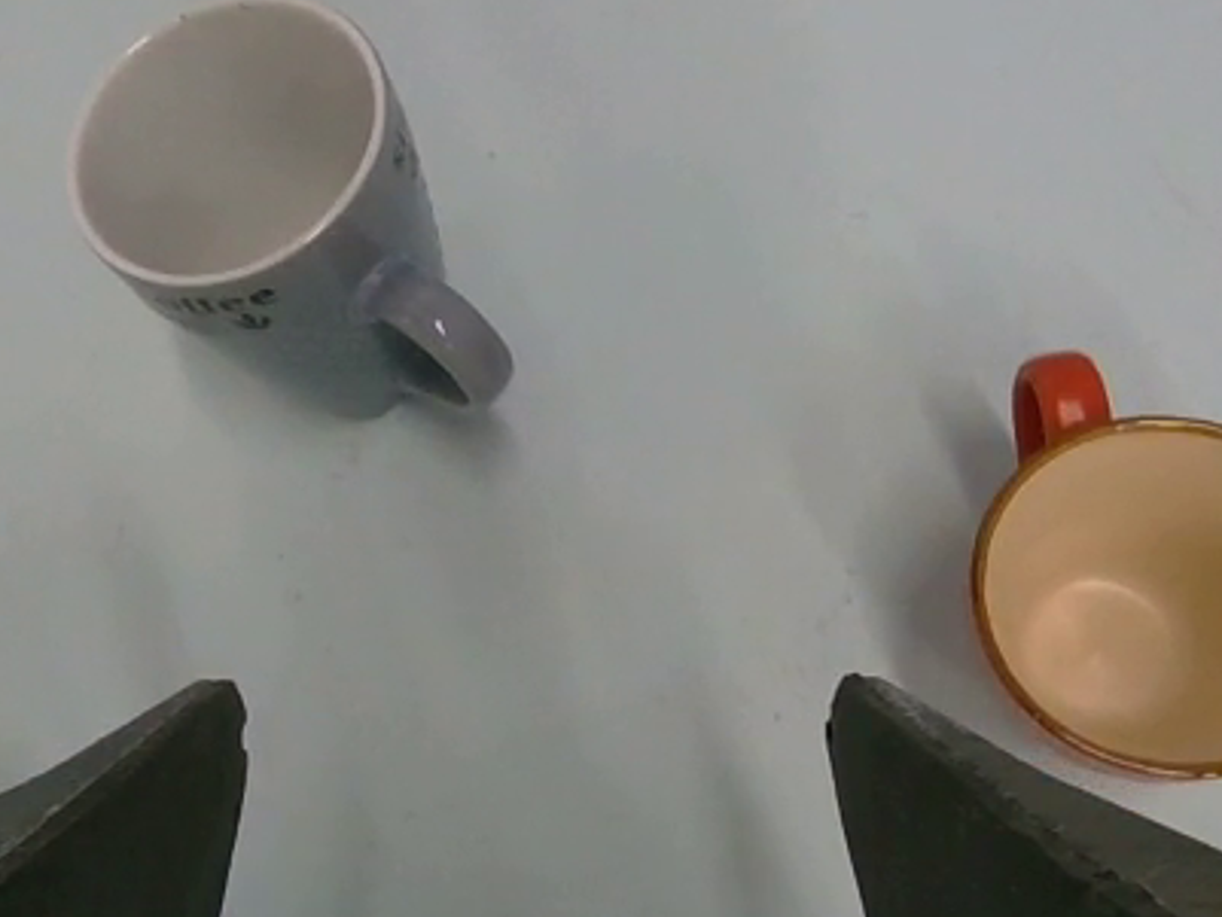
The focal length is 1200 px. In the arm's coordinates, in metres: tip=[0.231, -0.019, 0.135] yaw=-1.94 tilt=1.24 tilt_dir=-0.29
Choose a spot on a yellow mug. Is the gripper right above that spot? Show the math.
Yellow mug: pixel (1171, 580)
Where the gripper would land: (666, 832)
Gap right in the picture ≈ 0.106 m
Gap up in the picture ≈ 0.044 m
Picture right, in the arm's axes = (cos(yaw), sin(yaw)) = (cos(-1.94), sin(-1.94)) = (-0.361, -0.933)
Picture up, in the arm's axes = (-sin(yaw), cos(yaw)) = (0.933, -0.361)
Move = gap right × picture right + gap up × picture up = 0.106 × (-0.361, -0.933) + 0.044 × (0.933, -0.361) = (0.003, -0.115) m
Goal = tip + move = (0.231, -0.019) + (0.003, -0.115) = (0.234, -0.134) m
Distance to move = √(0.003² + (-0.115)²) = 0.115 m
Lined up (within 0.02 m)? 0.115 ≥ 0.02, so no
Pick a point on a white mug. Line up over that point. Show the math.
White mug: pixel (248, 187)
Where the gripper would land: (666, 832)
Gap right in the picture ≈ -0.080 m
Gap up in the picture ≈ 0.136 m
Picture right, in the arm's axes = (cos(yaw), sin(yaw)) = (cos(-1.94), sin(-1.94)) = (-0.361, -0.933)
Picture up, in the arm's axes = (-sin(yaw), cos(yaw)) = (0.933, -0.361)
Move = gap right × picture right + gap up × picture up = -0.080 × (-0.361, -0.933) + 0.136 × (0.933, -0.361) = (0.156, 0.026) m
Goal = tip + move = (0.231, -0.019) + (0.156, 0.026) = (0.387, 0.007) m
Distance to move = √(0.156² + 0.026²) = 0.158 m
Already lined up (within 0.02 m)? 0.158 ≥ 0.02, so no
